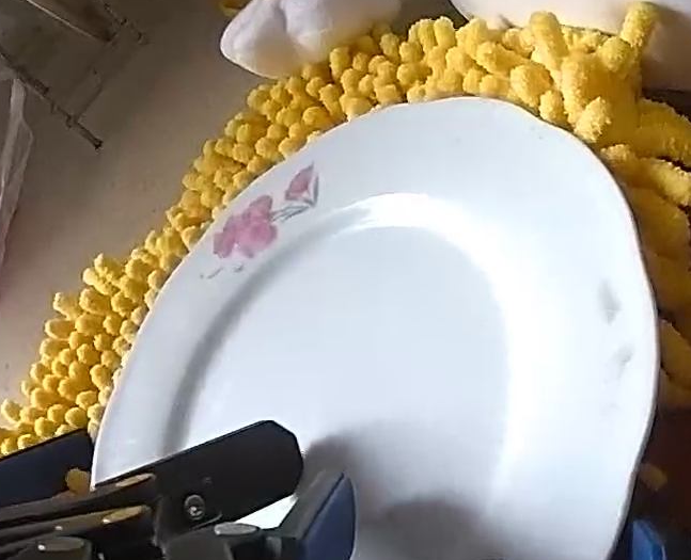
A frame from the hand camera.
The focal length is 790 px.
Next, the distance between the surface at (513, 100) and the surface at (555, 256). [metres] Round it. 0.05
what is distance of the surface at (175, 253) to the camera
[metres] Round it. 0.26
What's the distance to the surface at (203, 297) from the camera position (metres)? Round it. 0.25
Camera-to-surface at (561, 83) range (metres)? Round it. 0.17
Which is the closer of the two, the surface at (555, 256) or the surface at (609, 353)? surface at (609, 353)
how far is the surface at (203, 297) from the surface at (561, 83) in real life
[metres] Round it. 0.13
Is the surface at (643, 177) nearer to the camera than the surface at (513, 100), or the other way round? surface at (643, 177)
